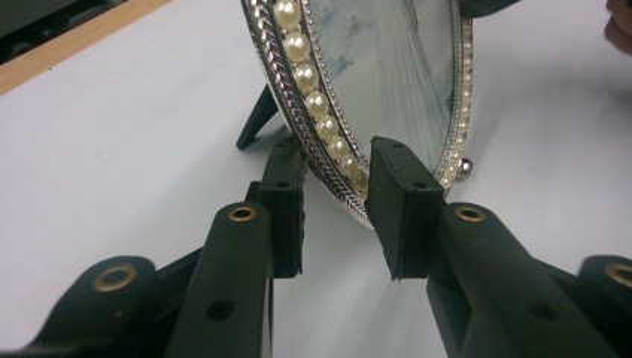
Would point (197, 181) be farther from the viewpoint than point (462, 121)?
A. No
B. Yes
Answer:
B. Yes
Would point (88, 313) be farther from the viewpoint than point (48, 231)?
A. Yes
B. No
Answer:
B. No
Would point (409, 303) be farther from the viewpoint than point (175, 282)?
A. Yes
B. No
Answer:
A. Yes
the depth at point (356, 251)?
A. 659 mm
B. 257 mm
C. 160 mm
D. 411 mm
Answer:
C. 160 mm
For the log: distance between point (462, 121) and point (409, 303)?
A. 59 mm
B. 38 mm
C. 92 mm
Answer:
C. 92 mm
